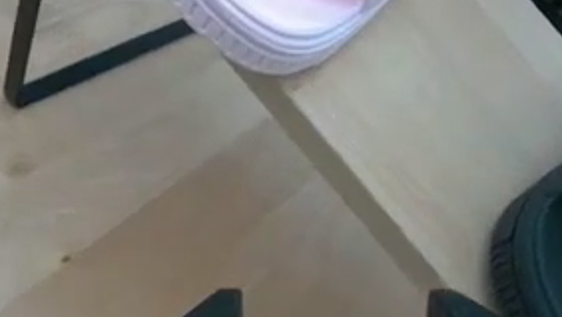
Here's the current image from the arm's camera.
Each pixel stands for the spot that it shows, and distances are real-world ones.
distance from point (x=202, y=46) to point (x=54, y=114) is roughly 11.5 centimeters
Measured from the camera, the closer of point (x=126, y=14) and point (x=54, y=114) is point (x=54, y=114).
The straight-line distance between point (x=499, y=176) and point (x=285, y=212) is 15.2 centimeters.
The distance from point (x=26, y=2) to point (x=126, y=14) is 11.1 centimeters.
Looking through the camera, point (x=285, y=212) is about 38.2 centimeters away.
The extra depth of point (x=202, y=46) over point (x=180, y=292) is 9.8 centimeters.
